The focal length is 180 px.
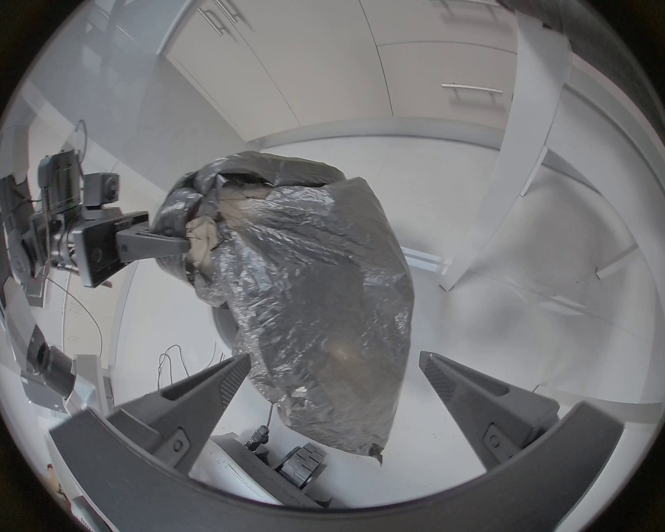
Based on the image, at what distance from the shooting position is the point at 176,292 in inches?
29.71

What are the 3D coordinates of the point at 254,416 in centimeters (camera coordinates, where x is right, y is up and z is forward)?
(-21.3, -40.7, 37.4)

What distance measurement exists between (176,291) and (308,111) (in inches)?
41.14

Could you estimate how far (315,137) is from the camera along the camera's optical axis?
727mm

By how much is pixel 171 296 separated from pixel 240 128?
3.136 ft

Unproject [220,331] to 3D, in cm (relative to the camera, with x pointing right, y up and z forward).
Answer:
(-16.0, -9.4, 22.4)

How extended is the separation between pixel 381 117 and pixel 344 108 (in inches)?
5.00

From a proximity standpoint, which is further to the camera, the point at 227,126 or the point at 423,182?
the point at 227,126

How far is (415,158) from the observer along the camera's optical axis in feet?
1.599

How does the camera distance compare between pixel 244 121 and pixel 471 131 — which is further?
pixel 244 121

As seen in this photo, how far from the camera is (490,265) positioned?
0.322 metres

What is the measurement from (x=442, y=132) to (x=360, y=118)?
0.277 metres

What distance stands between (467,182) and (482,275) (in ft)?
0.881

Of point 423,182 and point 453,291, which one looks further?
point 423,182

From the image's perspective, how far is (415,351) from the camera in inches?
13.14

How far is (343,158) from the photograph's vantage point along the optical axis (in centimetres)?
61.0

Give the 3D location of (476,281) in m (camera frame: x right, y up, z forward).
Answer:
(0.315, -0.033, 0.328)

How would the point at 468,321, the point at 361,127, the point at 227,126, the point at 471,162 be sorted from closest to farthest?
the point at 468,321 → the point at 471,162 → the point at 361,127 → the point at 227,126

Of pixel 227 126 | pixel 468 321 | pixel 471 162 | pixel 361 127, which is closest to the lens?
pixel 468 321

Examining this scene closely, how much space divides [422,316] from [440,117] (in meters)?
0.530

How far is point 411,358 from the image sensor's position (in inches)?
13.16

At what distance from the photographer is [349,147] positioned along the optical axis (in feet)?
2.039

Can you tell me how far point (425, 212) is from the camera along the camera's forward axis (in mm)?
422
